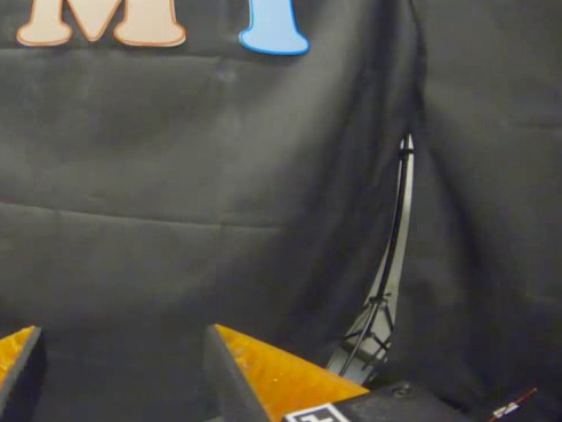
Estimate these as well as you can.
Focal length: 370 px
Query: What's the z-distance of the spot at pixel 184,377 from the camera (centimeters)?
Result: Around 81.8 cm.
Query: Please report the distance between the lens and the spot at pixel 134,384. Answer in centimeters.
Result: Around 77.1 cm.
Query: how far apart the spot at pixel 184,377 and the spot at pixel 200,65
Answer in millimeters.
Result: Around 842 mm.
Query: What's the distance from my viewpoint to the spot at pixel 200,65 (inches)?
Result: Around 27.7 in.
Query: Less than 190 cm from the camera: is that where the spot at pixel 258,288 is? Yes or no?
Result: Yes.
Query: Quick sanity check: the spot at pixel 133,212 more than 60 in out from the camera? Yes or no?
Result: No.
